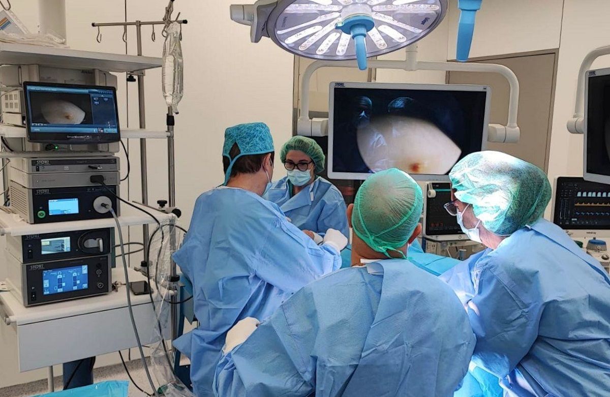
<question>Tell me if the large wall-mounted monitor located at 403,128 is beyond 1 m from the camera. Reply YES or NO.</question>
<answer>YES</answer>
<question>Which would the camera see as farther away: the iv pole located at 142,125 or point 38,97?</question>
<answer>the iv pole located at 142,125</answer>
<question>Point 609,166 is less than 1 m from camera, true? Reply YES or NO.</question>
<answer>NO</answer>
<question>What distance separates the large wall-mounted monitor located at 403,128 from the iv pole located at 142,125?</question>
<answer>1.03 m</answer>
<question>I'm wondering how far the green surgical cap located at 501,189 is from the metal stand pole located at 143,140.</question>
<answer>1.37 m</answer>
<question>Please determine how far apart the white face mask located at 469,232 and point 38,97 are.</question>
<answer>1.49 m</answer>
